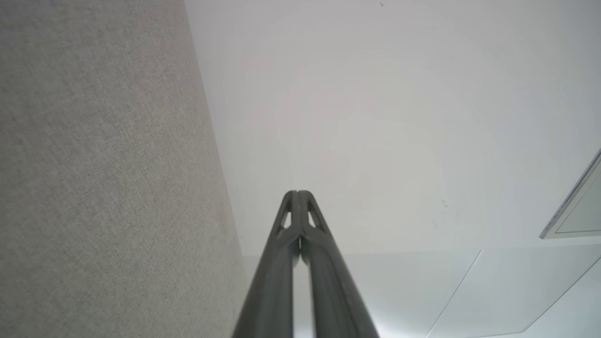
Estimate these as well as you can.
**what is distance between the surface at [247, 156] and the surface at [358, 167]
Answer in a sentence.**
Between the surface at [247, 156] and the surface at [358, 167], the distance is 12.4 inches.

**Find the real distance, not the image one, between the surface at [475, 160] and the surface at [174, 44]. Answer in a sentence.**
From the surface at [475, 160] to the surface at [174, 44] it is 28.2 inches.

**Report the point-to-point distance between the surface at [476, 227] and the surface at [329, 23]. Answer in a sentence.**
From the surface at [476, 227] to the surface at [329, 23] it is 29.5 inches.

**Where along the depth axis is the surface at [329, 23], counting from the camera? Tell me briefly.**
The scene depth at the surface at [329, 23] is 18.8 inches.

